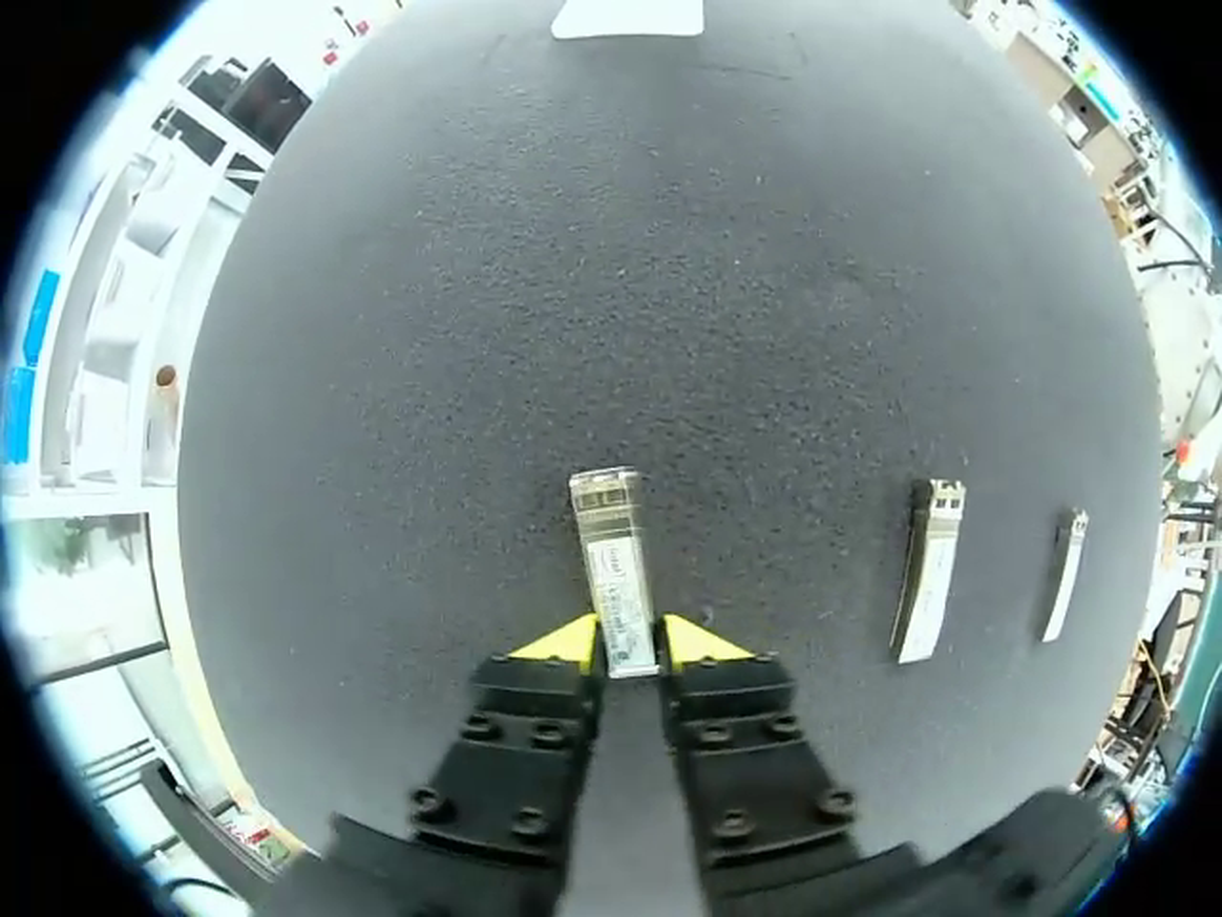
Query: How wide is the optical module seen at (613,545) where the fingers would close on it?
Result: 1.5 centimetres
